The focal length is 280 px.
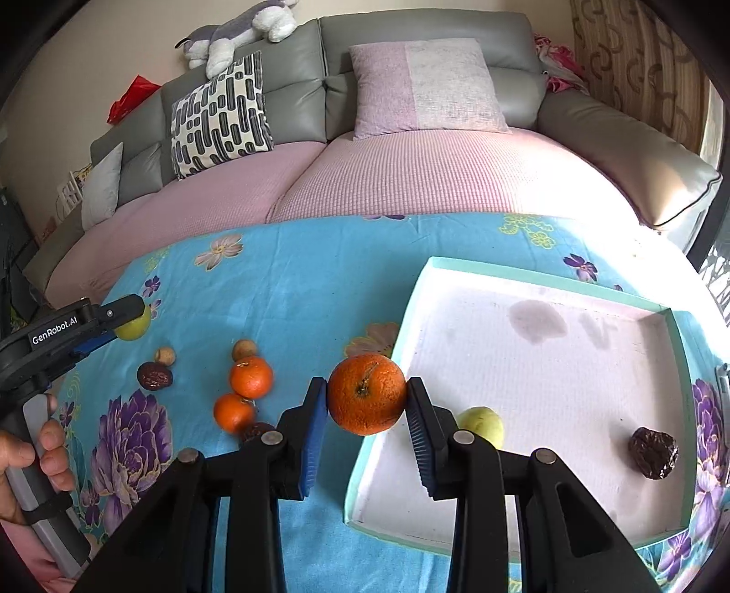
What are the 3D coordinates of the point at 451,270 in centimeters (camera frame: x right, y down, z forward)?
(8.3, -4.1, 25.2)

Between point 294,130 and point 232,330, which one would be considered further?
point 294,130

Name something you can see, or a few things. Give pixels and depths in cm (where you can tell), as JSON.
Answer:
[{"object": "small brown round fruit", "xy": [243, 349], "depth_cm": 24.2}, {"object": "pink cushion", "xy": [424, 86], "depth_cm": 52.0}, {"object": "orange", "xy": [366, 393], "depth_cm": 10.8}, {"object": "plush toy", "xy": [241, 32]}, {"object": "dark wrinkled date", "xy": [652, 451]}]

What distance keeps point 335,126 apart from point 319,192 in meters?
0.515

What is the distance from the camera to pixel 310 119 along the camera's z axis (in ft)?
2.480

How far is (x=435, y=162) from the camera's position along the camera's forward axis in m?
0.443

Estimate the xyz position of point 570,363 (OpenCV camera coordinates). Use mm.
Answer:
(179, 43, 191)

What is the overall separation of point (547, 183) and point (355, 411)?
0.493m

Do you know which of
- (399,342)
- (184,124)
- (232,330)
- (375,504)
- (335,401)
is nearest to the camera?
(335,401)

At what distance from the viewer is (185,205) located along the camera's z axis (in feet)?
1.862

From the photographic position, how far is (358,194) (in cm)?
42.7

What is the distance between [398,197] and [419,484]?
0.385 metres

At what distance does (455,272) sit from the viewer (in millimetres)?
253

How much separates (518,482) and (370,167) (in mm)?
522

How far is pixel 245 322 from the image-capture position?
283 mm

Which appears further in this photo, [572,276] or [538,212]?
[538,212]

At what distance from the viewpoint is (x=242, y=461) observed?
0.208 feet

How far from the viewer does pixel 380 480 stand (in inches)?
6.63
